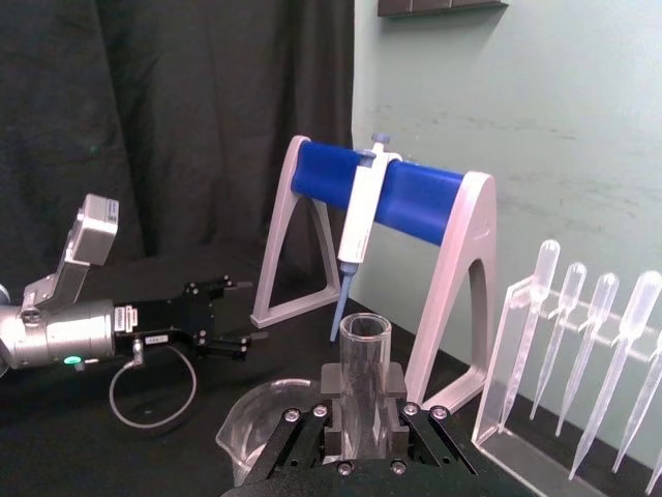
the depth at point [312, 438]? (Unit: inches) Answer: 5.0 inches or so.
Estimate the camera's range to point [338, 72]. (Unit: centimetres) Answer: I'd say 88.5 centimetres.
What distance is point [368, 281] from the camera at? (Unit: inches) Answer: Roughly 43.2 inches.
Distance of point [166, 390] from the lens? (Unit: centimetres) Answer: Approximately 47.9 centimetres.
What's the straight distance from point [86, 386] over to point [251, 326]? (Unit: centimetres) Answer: Close to 22.2 centimetres.
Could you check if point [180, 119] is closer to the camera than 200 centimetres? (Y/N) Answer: Y
